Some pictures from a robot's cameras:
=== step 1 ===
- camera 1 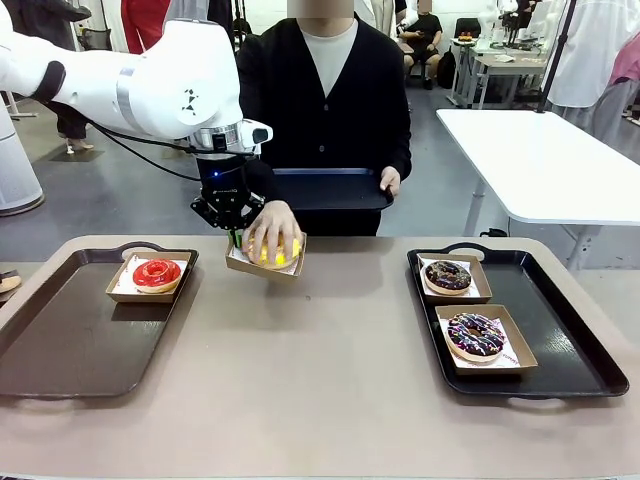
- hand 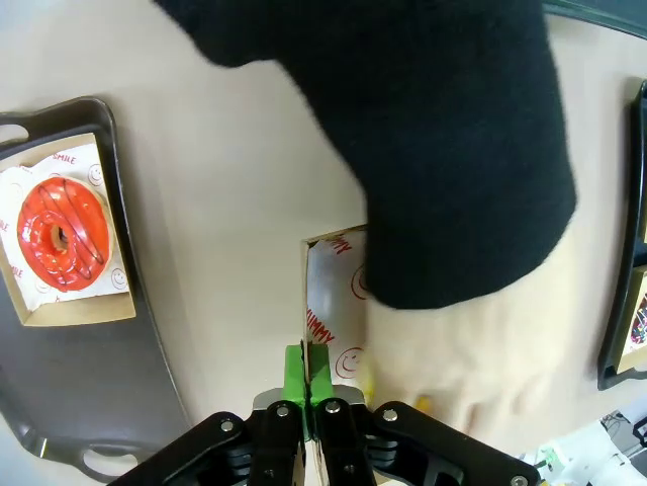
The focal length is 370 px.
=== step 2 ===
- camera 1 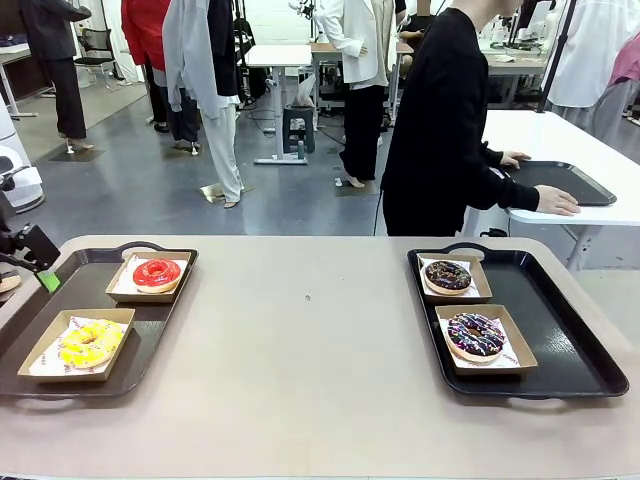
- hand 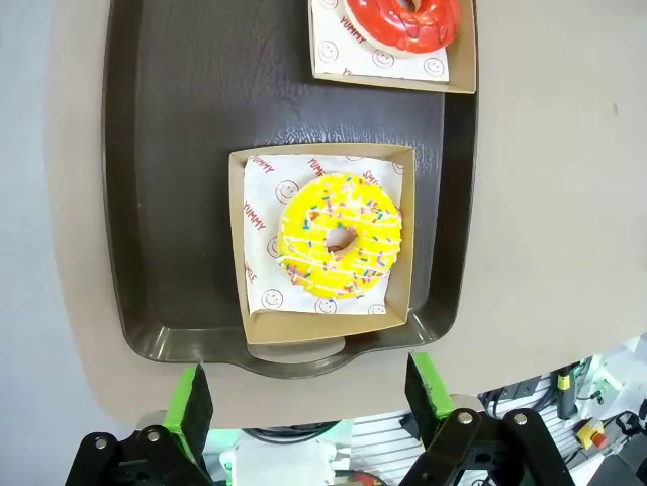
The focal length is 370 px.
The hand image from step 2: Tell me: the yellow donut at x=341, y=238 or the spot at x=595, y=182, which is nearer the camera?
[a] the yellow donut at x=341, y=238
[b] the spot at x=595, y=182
[a] the yellow donut at x=341, y=238
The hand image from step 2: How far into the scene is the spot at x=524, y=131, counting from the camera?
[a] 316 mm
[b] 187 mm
[a] 316 mm
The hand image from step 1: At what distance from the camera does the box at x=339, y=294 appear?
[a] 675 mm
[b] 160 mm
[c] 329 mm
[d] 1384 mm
[b] 160 mm
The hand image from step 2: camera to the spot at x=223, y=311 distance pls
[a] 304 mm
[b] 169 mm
[a] 304 mm
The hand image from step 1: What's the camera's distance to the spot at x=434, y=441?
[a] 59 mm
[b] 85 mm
[b] 85 mm
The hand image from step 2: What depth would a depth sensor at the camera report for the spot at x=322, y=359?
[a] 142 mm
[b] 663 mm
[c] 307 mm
[c] 307 mm
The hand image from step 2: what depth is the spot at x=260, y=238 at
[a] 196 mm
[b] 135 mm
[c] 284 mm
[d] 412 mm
[c] 284 mm
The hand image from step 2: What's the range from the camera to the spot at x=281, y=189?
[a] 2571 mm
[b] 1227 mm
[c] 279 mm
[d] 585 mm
[c] 279 mm
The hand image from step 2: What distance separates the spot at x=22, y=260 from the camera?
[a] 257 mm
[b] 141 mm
[a] 257 mm
